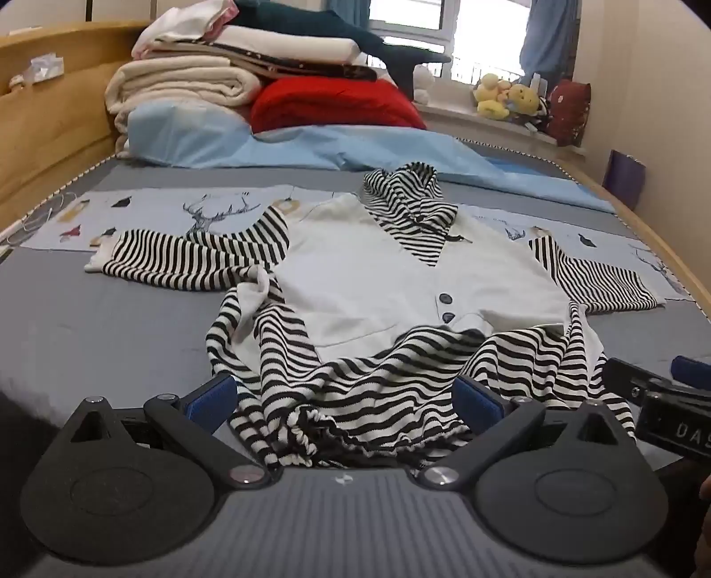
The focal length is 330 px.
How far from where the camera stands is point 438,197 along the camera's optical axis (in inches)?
30.43

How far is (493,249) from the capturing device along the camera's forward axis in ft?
1.953

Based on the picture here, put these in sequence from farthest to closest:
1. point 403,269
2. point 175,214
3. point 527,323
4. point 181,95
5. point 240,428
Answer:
point 181,95 > point 175,214 > point 403,269 > point 527,323 > point 240,428

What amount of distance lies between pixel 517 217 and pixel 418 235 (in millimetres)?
348

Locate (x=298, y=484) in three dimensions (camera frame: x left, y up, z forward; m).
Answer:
(0.010, -0.036, 0.057)

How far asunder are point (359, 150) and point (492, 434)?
0.936 meters

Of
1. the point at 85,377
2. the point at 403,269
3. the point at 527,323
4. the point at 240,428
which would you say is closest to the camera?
the point at 240,428

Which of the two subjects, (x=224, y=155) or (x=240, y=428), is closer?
(x=240, y=428)

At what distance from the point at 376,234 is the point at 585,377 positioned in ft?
1.391

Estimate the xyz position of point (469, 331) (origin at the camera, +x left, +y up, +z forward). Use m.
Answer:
(-0.140, -0.038, 0.363)

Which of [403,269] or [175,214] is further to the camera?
[175,214]

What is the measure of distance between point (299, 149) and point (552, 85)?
5.701ft

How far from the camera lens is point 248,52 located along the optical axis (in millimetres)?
839

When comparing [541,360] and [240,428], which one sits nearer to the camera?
[240,428]

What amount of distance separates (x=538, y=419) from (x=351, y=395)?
9.24 inches

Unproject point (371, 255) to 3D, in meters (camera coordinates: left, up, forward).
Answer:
(-0.040, 0.070, 0.543)

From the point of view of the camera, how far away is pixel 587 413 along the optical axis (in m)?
0.075

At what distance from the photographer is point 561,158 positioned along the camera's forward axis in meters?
1.341

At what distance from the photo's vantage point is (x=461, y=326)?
372mm

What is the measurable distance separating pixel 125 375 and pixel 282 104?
0.872m

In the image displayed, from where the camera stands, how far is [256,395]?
28.8 cm

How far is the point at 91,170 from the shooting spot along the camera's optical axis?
87.6 centimetres

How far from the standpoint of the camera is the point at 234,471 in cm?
6.0
